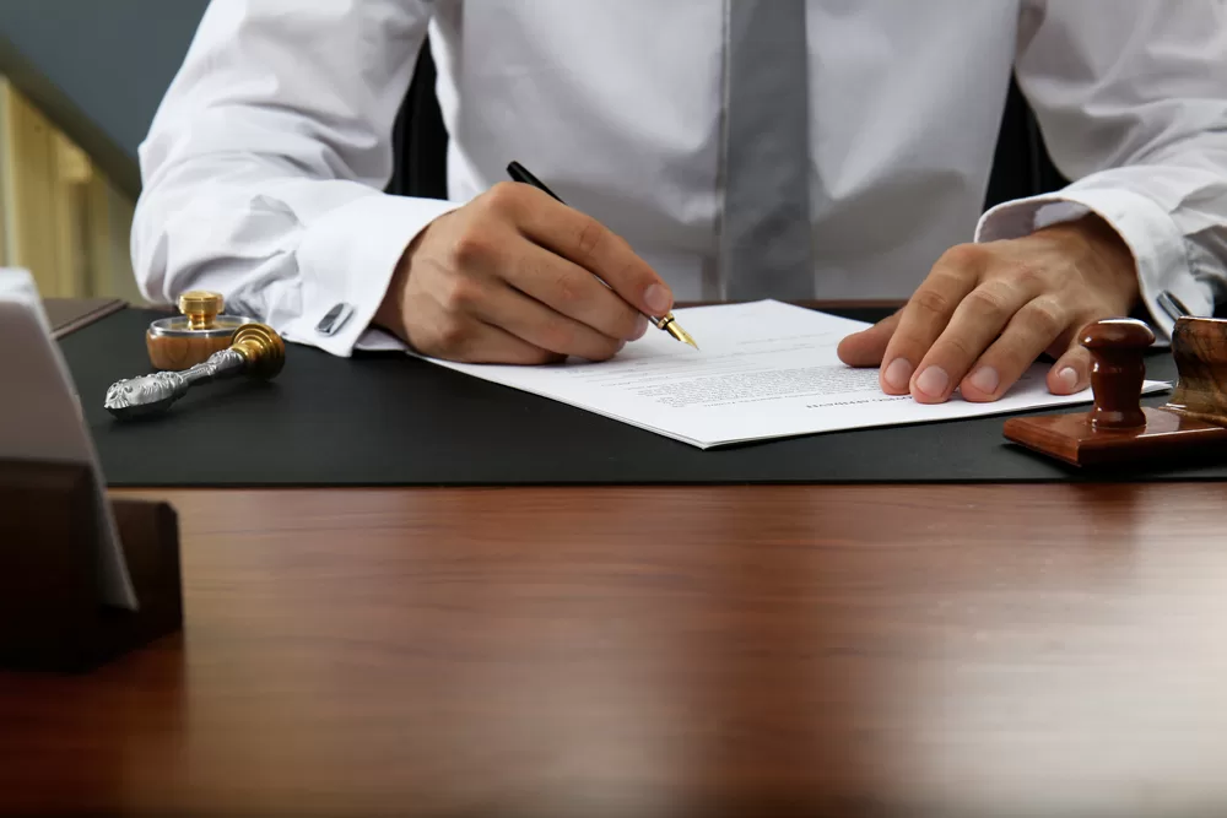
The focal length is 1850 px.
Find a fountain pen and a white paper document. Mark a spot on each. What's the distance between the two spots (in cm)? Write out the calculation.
Fountain pen: pixel (657, 321), depth ~ 80.0 cm
White paper document: pixel (751, 380), depth ~ 73.4 cm
Offset across the image ~ 4.5 cm
Depth offset = 80.0 - 73.4 = 6.6 cm
Straight-line distance = sqrt(offset across the image**2 + depth offset**2) = sqrt(4.5**2 + 6.6**2) = 8.0 cm
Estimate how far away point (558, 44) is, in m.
1.147
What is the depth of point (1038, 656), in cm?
49.3
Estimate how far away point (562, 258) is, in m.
0.792
